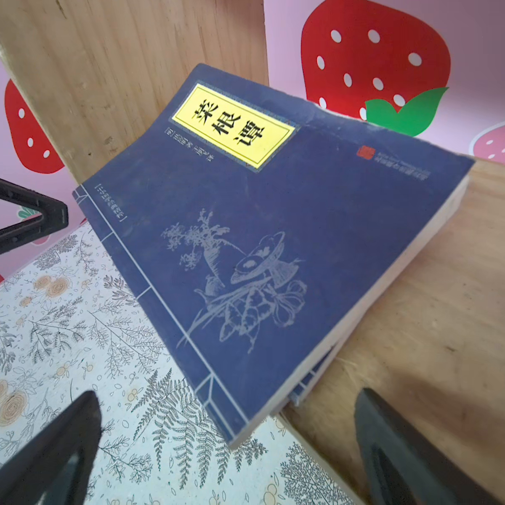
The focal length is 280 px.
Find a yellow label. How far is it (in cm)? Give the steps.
Position in the image: (227, 123)
Edge pixels: (219, 147), (244, 105)
Span in pixels = √((244 - 219)² + (147 - 105)²) = 49 px
Actual span ≈ 3.0 cm
Distance from the camera = focal length · actual span / span in pixels = 280 · 3.0 / 49 = 17.1 cm
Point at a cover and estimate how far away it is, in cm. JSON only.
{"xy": [252, 214], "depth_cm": 13.8}
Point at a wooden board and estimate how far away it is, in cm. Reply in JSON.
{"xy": [98, 60], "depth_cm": 18.2}
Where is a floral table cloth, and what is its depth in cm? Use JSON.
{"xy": [59, 335], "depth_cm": 42.3}
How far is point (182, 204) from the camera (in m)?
0.157
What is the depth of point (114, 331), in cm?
41.1
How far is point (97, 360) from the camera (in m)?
0.384
